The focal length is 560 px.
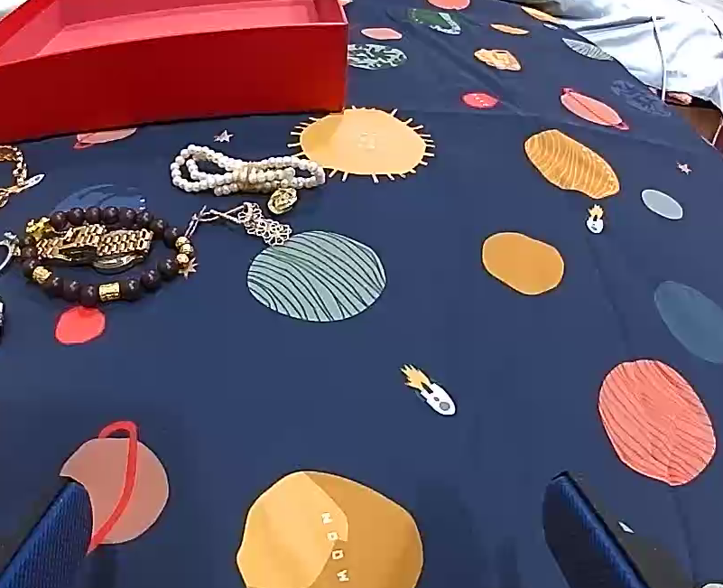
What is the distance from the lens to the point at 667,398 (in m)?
0.172

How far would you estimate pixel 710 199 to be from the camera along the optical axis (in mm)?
271

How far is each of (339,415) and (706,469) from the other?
123mm

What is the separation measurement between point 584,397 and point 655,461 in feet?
0.106

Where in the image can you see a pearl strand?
(244, 171)

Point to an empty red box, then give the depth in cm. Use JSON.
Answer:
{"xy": [143, 95], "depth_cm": 26.2}

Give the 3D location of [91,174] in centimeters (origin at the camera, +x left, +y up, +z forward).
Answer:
(13.0, 6.0, 24.5)

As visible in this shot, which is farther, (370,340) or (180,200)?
(180,200)

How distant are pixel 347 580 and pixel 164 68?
24.5 centimetres

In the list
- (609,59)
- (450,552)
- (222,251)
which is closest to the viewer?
(450,552)

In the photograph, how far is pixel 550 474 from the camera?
15.1 centimetres

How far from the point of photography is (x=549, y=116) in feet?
1.032

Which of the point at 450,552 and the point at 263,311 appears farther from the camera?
the point at 263,311

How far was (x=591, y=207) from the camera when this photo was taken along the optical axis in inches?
9.69

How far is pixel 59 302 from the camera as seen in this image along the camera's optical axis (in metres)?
0.187

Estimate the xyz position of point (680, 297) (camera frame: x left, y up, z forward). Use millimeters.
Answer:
(-135, 0, 209)

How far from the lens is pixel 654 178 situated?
0.908 feet

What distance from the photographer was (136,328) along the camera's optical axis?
0.595 ft

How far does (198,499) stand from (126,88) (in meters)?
0.216
